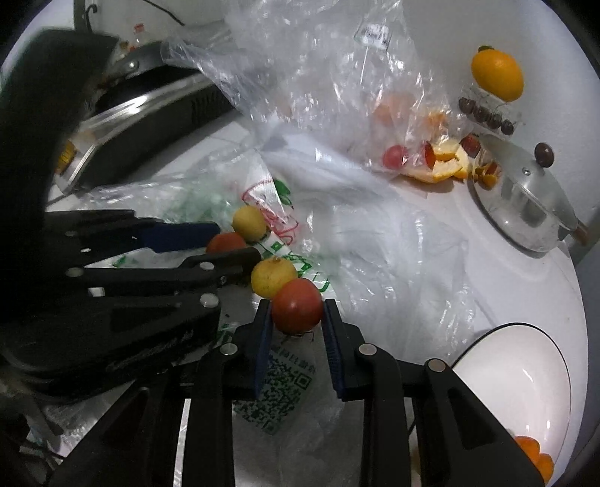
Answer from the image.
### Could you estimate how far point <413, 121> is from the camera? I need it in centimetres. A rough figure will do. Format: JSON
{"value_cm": 18}

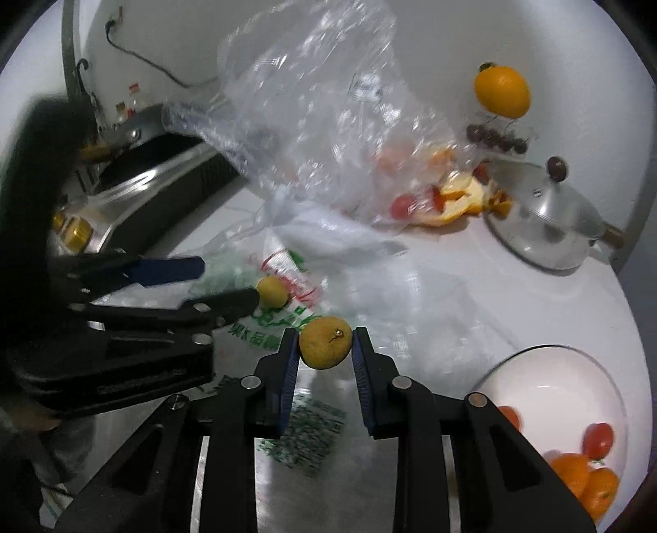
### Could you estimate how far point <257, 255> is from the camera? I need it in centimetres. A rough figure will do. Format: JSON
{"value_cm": 20}

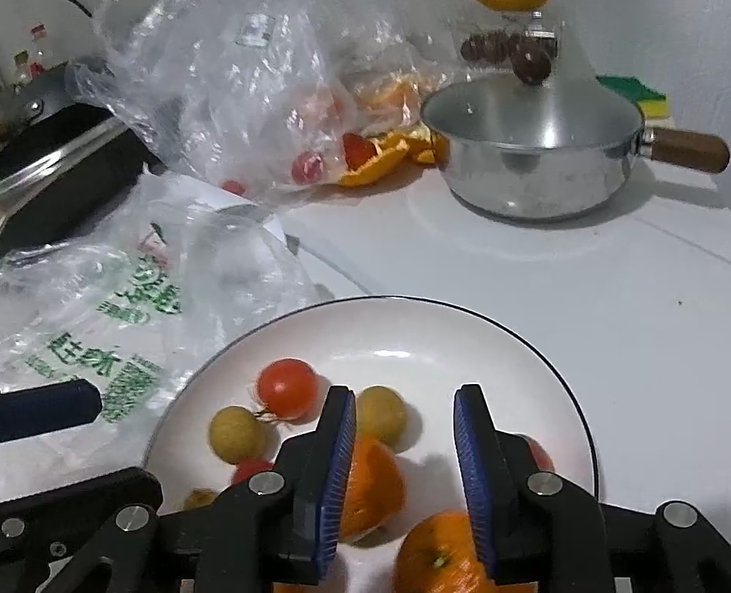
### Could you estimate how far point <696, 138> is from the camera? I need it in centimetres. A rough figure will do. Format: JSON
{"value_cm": 24}

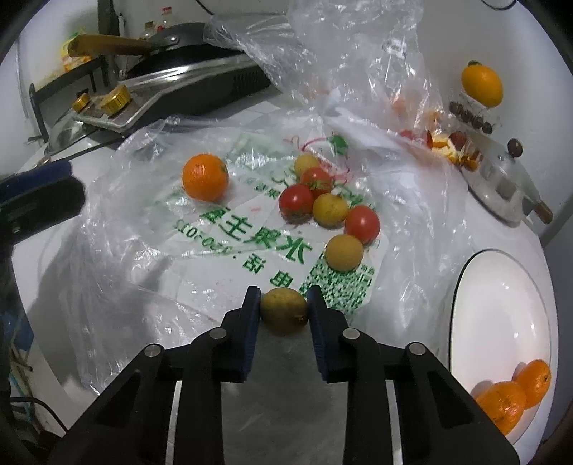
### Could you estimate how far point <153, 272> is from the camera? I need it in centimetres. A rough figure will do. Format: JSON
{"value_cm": 14}

